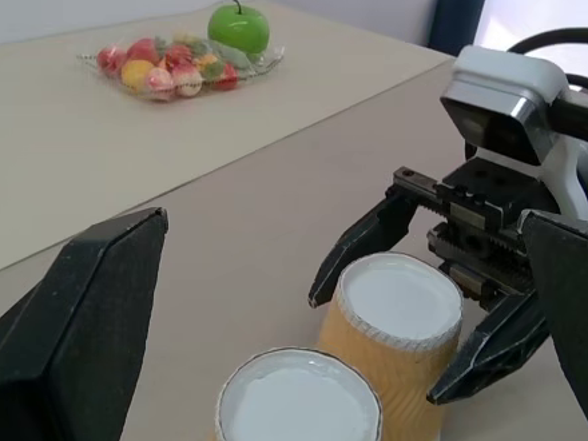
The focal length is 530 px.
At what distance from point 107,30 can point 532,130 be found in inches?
26.66

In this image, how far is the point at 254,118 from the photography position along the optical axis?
0.537 meters

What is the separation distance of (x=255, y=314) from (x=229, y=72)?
0.338 metres

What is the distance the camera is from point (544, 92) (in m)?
0.195

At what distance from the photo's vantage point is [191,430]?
0.831 feet

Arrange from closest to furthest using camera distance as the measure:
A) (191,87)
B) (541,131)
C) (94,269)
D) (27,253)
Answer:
(94,269), (541,131), (27,253), (191,87)

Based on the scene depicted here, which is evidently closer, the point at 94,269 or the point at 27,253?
the point at 94,269

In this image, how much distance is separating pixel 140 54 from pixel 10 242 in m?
0.287

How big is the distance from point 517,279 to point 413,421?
77mm

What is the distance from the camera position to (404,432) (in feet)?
0.741

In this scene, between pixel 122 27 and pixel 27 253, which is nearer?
pixel 27 253

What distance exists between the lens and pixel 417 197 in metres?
0.263

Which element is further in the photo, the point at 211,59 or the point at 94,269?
the point at 211,59

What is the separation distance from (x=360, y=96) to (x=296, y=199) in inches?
9.80

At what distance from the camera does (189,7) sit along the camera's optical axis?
0.833m

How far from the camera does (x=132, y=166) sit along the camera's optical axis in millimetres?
436

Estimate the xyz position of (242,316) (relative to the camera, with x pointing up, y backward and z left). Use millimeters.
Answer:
(-55, -311, 30)

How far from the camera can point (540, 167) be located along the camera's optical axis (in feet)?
0.750

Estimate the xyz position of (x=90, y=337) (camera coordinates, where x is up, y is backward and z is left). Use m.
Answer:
(-0.015, -0.068, 0.026)

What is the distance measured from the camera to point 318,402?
0.554 feet

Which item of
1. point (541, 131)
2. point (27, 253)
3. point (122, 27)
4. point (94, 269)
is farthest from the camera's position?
point (122, 27)

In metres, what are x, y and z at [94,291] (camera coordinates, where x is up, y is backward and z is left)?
(-0.009, -0.070, 0.026)

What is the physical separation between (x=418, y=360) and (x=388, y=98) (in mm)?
479
